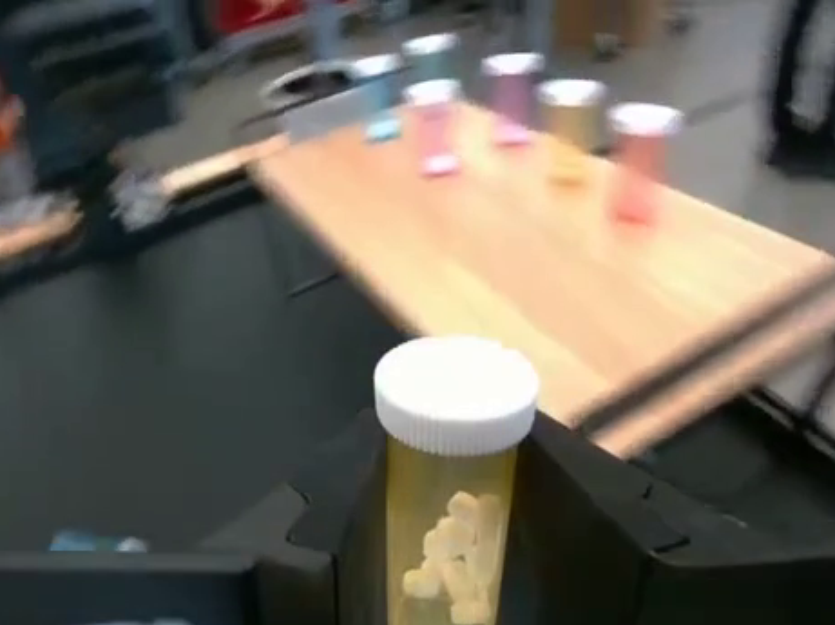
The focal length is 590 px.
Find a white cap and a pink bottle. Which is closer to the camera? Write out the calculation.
White cap: at (455, 383), depth ≈ 9.6 cm
Pink bottle: at (645, 124), depth ≈ 30.6 cm
Compare the depths: 9.6 < 30.6
Answer: white cap
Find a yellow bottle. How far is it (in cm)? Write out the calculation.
Position in the image: (569, 96)
Endpoints: (572, 80), (572, 182)
Size in pixels = 182 - 80 = 102 px
Actual size ≈ 6.3 cm
Depth = focal length × actual size / size in pixels = 590 × 6.3 / 102 = 36.4 cm
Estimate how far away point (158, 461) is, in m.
0.454
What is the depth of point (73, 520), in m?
0.423
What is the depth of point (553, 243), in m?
0.337
